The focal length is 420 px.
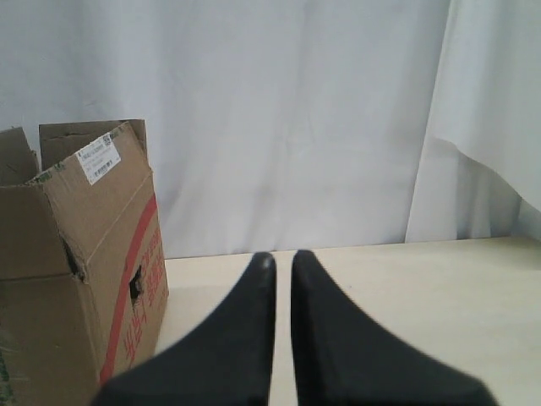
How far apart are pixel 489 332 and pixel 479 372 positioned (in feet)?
0.268

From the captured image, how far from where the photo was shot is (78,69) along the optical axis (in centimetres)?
54.6

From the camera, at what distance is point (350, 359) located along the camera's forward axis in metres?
0.063

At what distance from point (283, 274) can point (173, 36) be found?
378 millimetres

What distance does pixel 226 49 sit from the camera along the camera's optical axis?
57.2 centimetres

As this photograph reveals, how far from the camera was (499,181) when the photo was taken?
732 mm

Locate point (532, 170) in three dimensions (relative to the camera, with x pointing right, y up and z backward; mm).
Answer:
(398, 25, -638)

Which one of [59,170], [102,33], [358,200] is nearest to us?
[59,170]

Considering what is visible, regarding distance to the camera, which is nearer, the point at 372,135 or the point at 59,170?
the point at 59,170

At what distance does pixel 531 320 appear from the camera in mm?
530

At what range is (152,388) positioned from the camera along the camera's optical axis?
0.171ft

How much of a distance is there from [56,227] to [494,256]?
68.1 centimetres

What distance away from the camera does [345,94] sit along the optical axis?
0.629 metres

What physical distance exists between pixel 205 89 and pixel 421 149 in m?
0.362

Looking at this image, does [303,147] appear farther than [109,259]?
Yes

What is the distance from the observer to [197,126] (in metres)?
0.608

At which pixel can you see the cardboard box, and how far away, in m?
(77, 271), 0.276 m

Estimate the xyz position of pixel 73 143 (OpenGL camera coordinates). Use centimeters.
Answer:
(-22.2, 4.9, -47.4)
